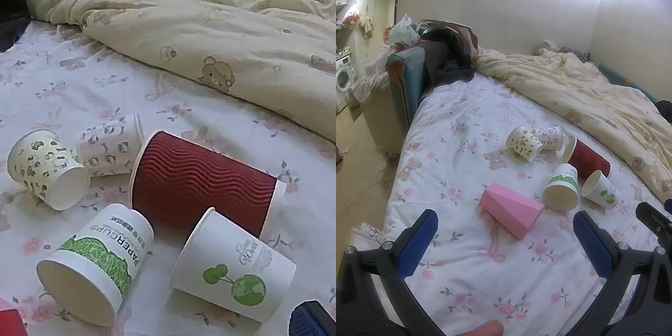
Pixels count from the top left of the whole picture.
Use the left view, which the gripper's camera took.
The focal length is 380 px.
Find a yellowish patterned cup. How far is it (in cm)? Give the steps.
Position in the image: (48, 170)
Edges: (16, 142), (83, 197)
Size in pixels = √((83 - 16)² + (197 - 142)²) = 87 px
True size ≈ 9.2 cm
Depth = focal length × true size / size in pixels = 380 × 9.2 / 87 = 40.2 cm
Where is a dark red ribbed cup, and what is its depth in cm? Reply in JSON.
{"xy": [205, 183], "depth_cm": 31.8}
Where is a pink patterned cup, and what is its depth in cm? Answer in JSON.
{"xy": [110, 146], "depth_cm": 39.3}
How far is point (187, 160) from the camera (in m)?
0.33
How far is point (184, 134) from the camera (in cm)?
46.7
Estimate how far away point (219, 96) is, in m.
0.51
